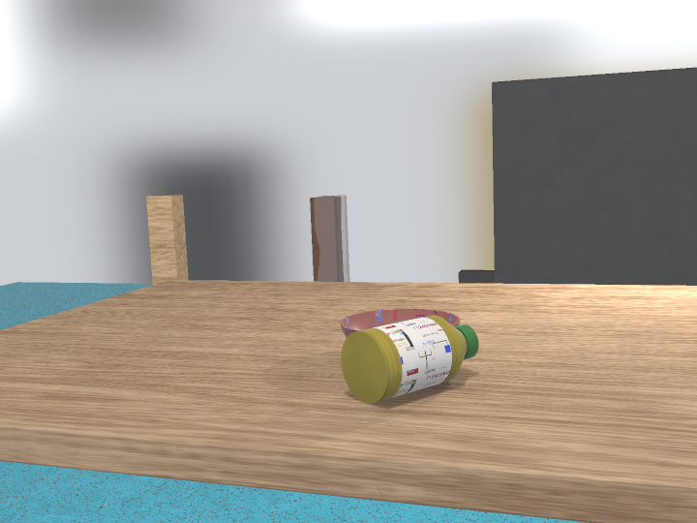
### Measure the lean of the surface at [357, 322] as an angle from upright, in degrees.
22 deg

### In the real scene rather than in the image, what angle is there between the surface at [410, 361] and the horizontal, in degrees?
80 deg

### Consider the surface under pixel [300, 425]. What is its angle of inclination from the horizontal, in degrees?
0 deg

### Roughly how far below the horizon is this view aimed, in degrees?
7 deg

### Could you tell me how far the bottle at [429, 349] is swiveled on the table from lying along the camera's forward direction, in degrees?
52 deg

